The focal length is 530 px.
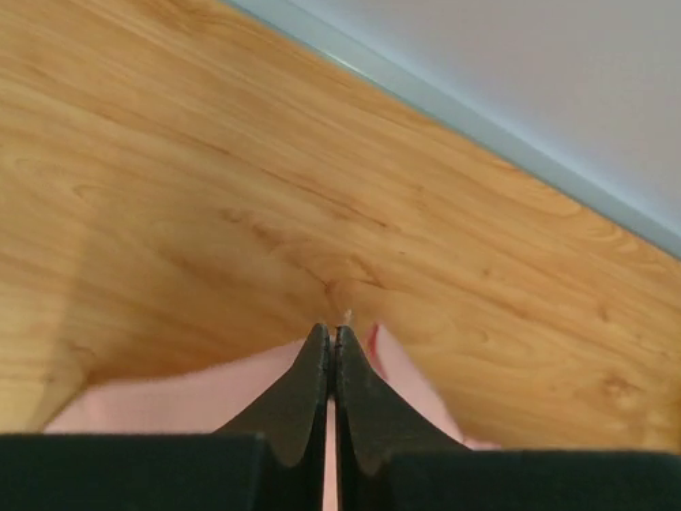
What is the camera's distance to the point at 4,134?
0.942 feet

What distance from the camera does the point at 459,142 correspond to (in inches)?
17.10

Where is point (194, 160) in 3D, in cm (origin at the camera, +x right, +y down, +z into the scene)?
(-9.2, -6.0, 33.4)

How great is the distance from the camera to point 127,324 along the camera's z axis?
12.08 inches

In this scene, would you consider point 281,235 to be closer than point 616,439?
Yes

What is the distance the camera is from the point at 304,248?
363 mm

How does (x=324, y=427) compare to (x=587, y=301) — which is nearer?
(x=324, y=427)

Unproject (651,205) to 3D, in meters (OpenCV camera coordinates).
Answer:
(0.307, -0.050, 0.524)

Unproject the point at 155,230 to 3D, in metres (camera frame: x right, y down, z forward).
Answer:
(-0.111, -0.015, 0.319)

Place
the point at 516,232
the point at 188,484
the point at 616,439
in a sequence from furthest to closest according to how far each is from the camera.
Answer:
the point at 616,439, the point at 516,232, the point at 188,484

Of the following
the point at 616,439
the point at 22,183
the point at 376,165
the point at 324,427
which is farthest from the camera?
the point at 616,439

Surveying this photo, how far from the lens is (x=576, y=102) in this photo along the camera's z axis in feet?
1.332

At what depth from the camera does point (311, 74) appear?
0.378 meters

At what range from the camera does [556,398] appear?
462mm

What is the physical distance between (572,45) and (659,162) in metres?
0.169

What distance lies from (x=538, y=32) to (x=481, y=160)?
0.117m

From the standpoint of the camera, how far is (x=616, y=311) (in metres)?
0.508

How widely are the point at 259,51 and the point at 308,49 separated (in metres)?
0.037

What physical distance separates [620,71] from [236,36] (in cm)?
25.9

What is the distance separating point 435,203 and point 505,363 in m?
0.145

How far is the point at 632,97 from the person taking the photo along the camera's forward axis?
0.385 m

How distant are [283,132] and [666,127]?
0.290m
